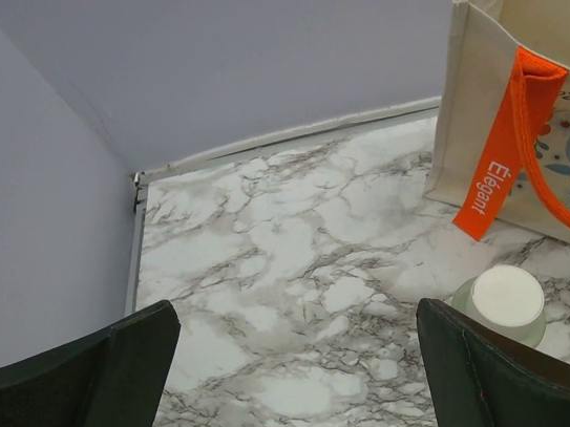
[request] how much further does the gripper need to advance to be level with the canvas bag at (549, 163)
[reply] 0.257 meters from the fingertips.
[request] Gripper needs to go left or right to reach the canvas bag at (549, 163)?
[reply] The answer is right.
